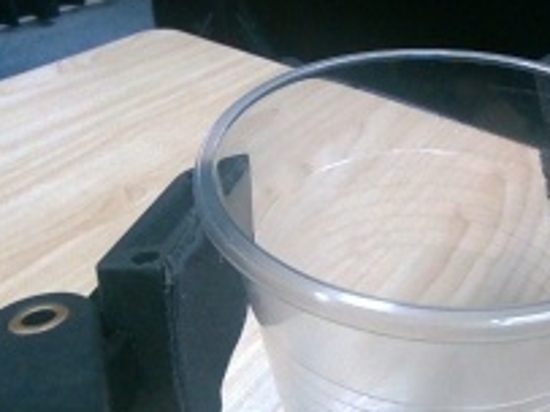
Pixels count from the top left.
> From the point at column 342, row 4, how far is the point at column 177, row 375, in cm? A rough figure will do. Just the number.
132
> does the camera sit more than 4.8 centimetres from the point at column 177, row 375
Yes.
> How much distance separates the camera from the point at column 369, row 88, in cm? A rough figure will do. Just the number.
10
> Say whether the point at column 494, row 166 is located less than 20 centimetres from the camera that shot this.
Yes.
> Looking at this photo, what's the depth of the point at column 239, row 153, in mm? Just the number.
91
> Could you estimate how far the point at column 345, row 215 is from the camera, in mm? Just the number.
114
